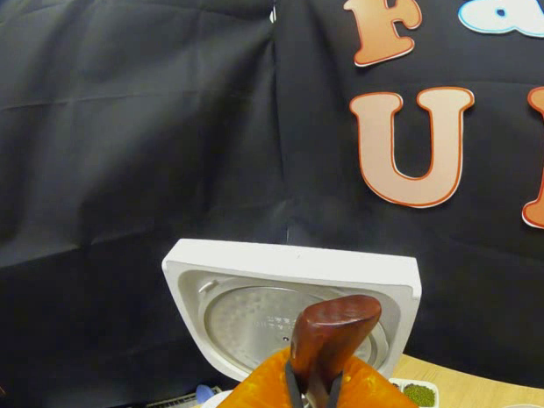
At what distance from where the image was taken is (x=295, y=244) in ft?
3.11

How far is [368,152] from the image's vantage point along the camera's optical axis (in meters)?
0.69

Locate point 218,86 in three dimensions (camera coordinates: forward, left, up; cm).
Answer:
(77.9, 17.0, 40.2)

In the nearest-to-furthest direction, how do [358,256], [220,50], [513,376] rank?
[358,256] → [513,376] → [220,50]

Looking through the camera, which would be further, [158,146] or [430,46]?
[158,146]

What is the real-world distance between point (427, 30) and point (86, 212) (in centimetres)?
95.5

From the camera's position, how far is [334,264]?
20.0 centimetres

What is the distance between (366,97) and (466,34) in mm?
334

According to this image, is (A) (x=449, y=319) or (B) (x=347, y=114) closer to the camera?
(A) (x=449, y=319)

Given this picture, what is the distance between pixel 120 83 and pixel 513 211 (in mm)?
977

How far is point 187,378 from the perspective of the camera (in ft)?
2.47

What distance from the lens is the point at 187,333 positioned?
75.0 centimetres

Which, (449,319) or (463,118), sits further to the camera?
(449,319)

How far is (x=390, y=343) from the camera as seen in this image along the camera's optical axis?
0.21m

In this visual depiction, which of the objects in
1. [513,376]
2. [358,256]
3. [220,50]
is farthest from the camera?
[220,50]

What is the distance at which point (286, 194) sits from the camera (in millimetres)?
943

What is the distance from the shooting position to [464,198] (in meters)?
0.50

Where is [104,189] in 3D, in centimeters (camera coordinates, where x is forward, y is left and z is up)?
(60.7, 41.3, 4.6)

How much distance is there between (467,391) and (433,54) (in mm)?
856

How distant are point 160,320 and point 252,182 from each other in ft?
1.78

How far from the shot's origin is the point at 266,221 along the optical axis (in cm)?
90.4

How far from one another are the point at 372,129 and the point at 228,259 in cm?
59.4

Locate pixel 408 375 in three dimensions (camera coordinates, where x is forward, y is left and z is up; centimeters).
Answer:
(45.8, -28.7, -42.5)
